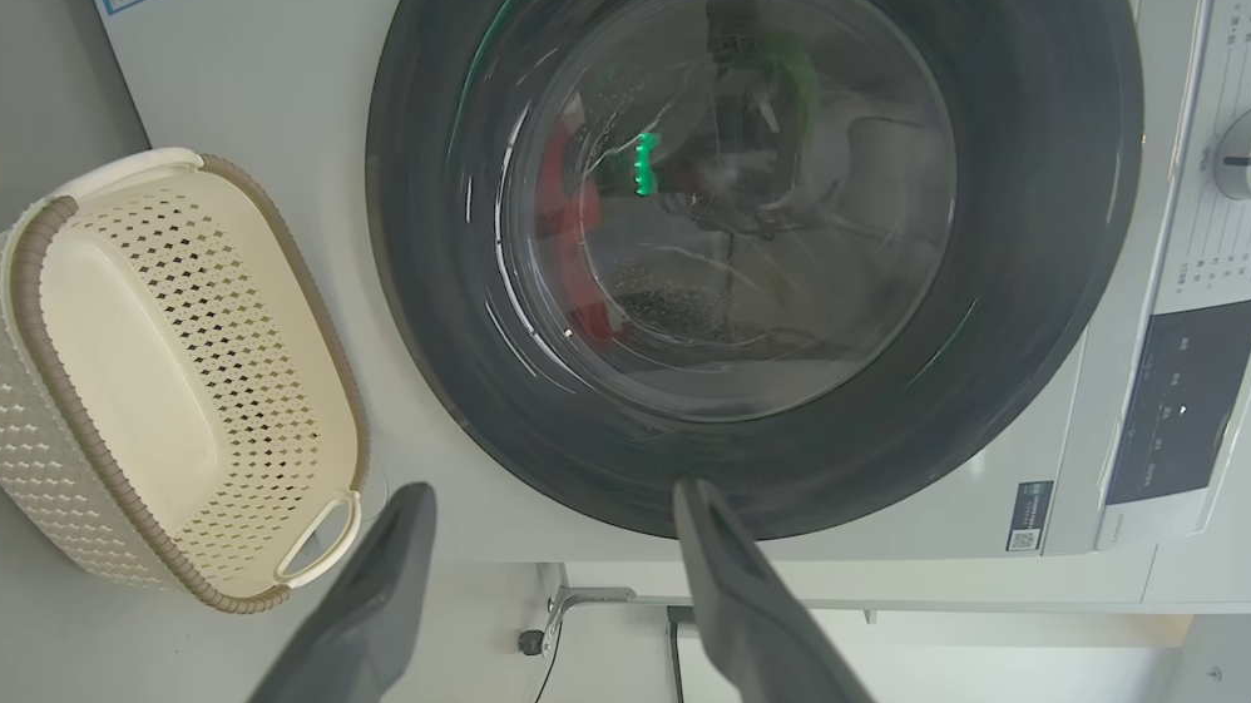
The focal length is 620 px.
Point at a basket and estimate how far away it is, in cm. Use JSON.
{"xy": [123, 342], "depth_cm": 43.3}
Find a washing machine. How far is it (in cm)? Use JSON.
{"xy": [802, 226], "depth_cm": 41.4}
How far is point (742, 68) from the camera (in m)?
0.38
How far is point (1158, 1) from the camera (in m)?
0.30
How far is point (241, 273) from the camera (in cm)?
43.6
